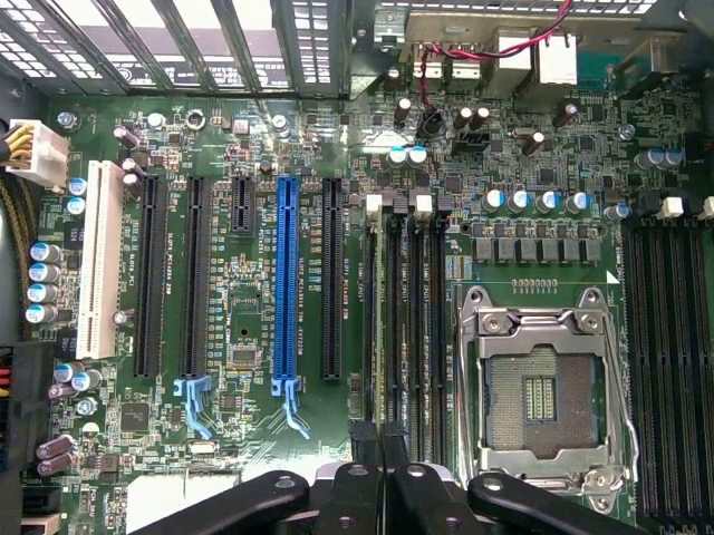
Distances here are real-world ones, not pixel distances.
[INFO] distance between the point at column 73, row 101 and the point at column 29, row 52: 32 mm
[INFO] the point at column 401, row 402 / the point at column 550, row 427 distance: 69 mm
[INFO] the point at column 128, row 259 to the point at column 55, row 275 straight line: 33 mm
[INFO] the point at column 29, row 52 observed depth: 177 mm
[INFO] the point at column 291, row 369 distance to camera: 192 mm
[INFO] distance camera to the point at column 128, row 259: 200 mm
